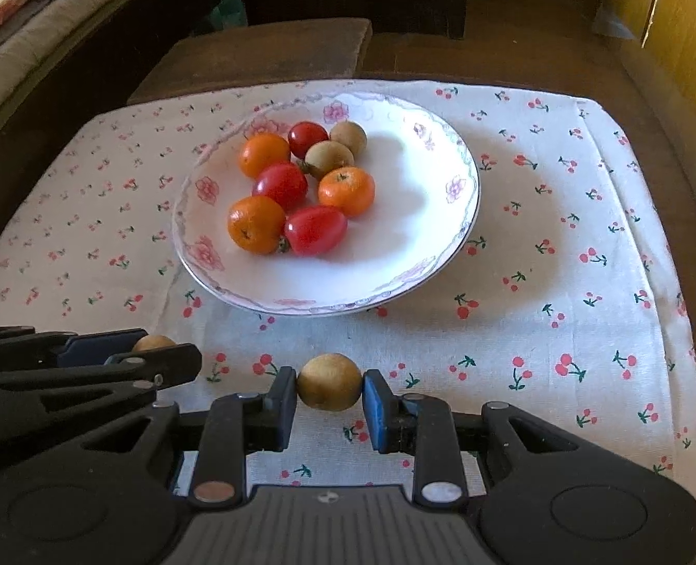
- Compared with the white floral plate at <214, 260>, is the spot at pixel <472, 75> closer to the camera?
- nope
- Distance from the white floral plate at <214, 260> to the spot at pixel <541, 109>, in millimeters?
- about 289 millimeters
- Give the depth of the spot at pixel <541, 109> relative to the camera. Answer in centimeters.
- about 28.1 centimeters
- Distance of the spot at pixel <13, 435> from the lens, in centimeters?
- about 6.0 centimeters
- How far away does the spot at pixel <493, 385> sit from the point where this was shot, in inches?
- about 7.2 inches
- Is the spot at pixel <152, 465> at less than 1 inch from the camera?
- nope
